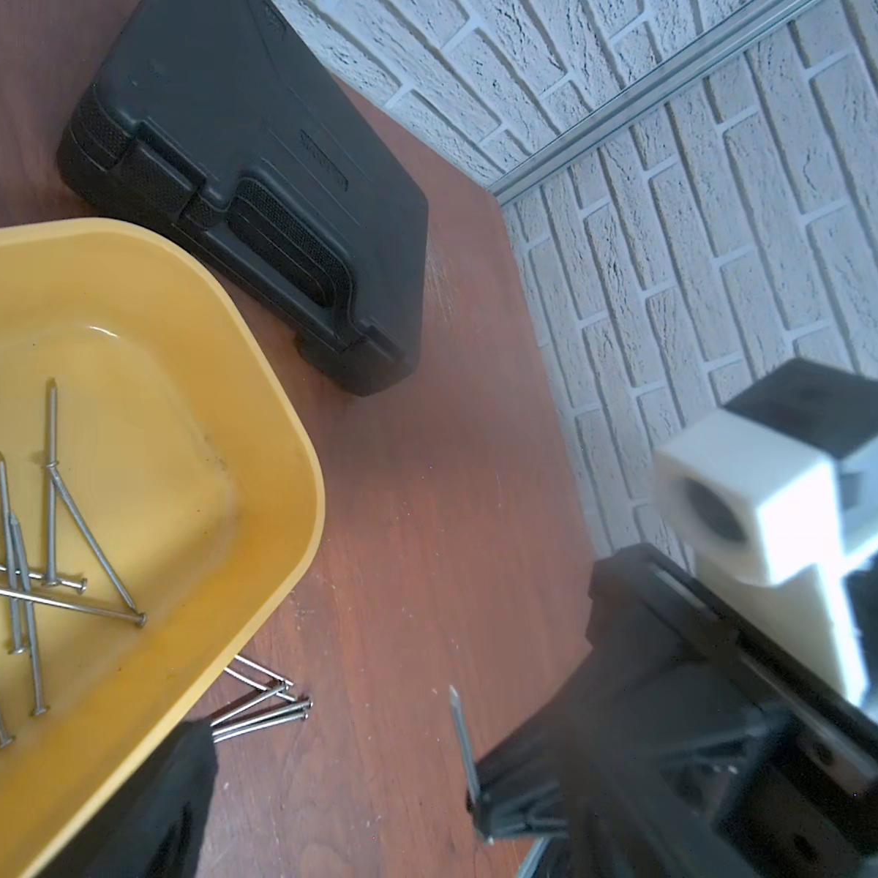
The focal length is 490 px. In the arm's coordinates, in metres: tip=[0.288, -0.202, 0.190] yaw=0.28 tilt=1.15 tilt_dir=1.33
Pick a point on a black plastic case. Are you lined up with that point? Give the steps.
Black plastic case: at (219, 144)
Where the gripper would land if it went straight down: (113, 720)
Error right in the image ~ -0.016 m, after correcting for the viewing angle (in raw pixels, the point is right of the landing spot)
Error up in the image ~ 0.252 m
Image right, in the arm's axes = (cos(yaw), sin(yaw)) = (cos(0.28), sin(0.28)) = (0.961, 0.276)
Image up, in the arm's axes = (-sin(yaw), cos(yaw)) = (-0.276, 0.961)
Move = error right * image right + error up * image up = -0.016 * (0.961, 0.276) + 0.252 * (-0.276, 0.961) = (-0.085, 0.238) m
New position = tip + move = (0.288, -0.202) + (-0.085, 0.238) = (0.203, 0.036) m
Length of the move = sqrt((-0.085)**2 + 0.238**2) = 0.253 m
Lined up (within 0.02 m)? 0.253 >= 0.02, so no
